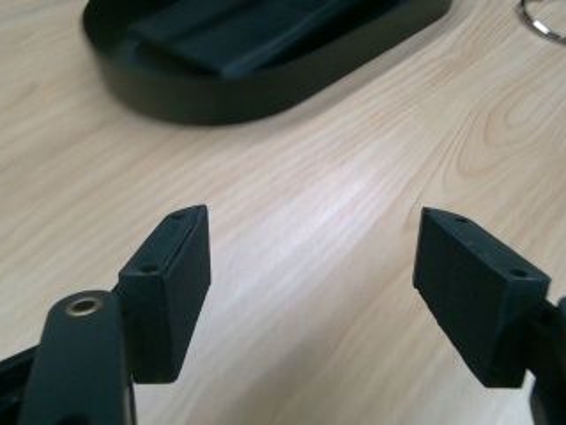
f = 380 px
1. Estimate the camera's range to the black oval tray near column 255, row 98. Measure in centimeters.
That's 19.9 cm.
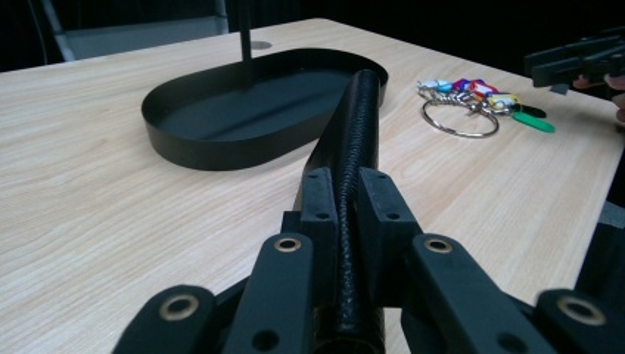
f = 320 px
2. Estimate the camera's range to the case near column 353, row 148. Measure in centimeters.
That's 16.1 cm.
